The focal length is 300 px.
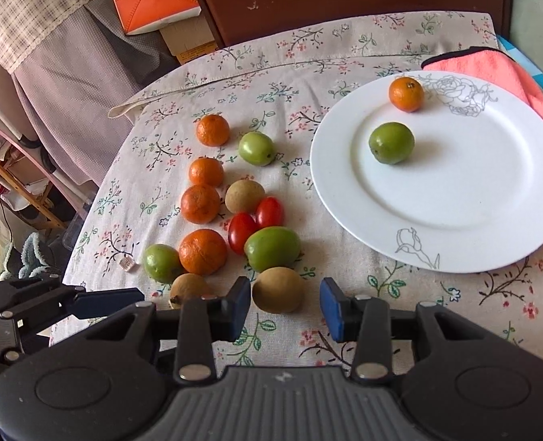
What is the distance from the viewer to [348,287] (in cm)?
17.1

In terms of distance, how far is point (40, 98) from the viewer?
17.65 inches

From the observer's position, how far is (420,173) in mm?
193

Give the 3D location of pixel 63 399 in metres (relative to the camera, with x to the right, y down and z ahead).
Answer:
(-0.041, 0.035, 0.041)

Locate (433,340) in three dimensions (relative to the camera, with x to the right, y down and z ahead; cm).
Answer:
(4.1, 3.1, 6.3)

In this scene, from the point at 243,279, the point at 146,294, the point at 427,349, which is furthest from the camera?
the point at 146,294

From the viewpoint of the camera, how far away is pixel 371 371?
0.057 m

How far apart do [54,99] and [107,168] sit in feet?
0.663

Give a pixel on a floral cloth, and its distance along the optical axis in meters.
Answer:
(495,302), 0.135 meters

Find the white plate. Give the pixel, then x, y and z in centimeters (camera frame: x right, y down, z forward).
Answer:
(488, 193), at (14.6, -1.8, 16.3)

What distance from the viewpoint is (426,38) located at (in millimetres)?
287

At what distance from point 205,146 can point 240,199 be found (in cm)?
11.2

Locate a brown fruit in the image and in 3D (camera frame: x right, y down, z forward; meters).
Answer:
[278,289], at (0.003, 0.038, 0.160)

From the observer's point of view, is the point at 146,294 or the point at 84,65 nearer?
the point at 146,294

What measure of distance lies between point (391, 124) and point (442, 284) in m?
0.112

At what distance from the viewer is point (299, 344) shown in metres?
0.161

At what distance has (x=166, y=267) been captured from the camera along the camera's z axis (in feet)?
0.651

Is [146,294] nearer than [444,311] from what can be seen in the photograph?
No

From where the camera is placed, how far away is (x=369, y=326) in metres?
0.077

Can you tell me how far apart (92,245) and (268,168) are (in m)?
0.196
